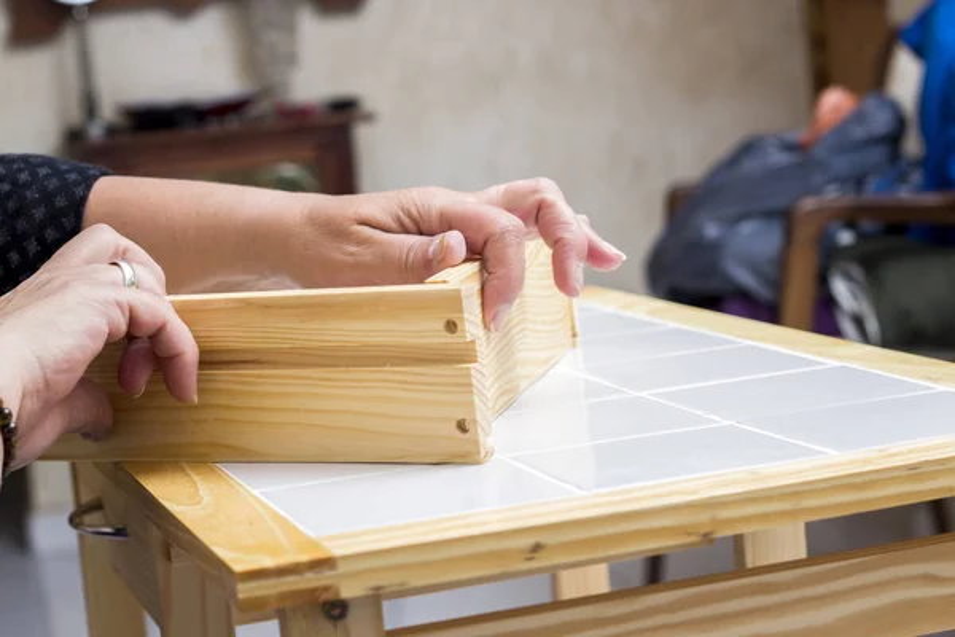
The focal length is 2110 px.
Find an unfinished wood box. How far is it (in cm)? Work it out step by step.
Location: (341, 375)
Edges: (45, 456), (575, 332)
Span in pixels = sqrt((575 - 45)^2 + (456 - 332)^2) = 544 px
Physical span: about 26.7 cm
Depth = focal length * physical span / span in pixels = 2110 * 26.7 / 544 = 103.6 cm
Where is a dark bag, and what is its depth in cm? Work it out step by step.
Location: (764, 203)
Edges: (650, 289), (898, 107)
Span in pixels = sqrt((898 - 650)^2 + (289 - 107)^2) = 308 px
Physical span: about 39.1 cm
Depth = focal length * physical span / span in pixels = 2110 * 39.1 / 308 = 267.9 cm
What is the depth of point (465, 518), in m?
0.93
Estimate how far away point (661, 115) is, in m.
3.81
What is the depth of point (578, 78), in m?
3.74
